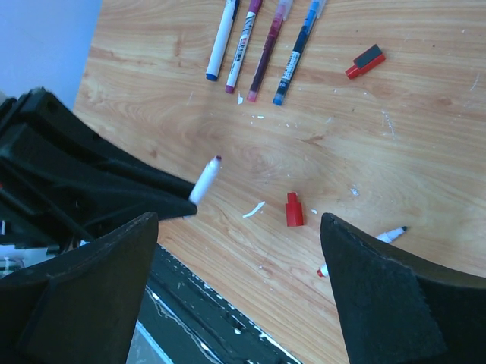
Q1. whats the distance to the white pen located at (230,18) from the gripper fingers
a. 113 millimetres b. 321 millimetres c. 226 millimetres d. 160 millimetres
A1. b. 321 millimetres

Q2. Still short of the red cap located at (292,206) after the jaws advance 60 millimetres straight ahead?
a. No b. Yes
A2. b. Yes

Q3. does the tool need to go right to center on the red cap located at (292,206)
a. No b. Yes
A3. b. Yes

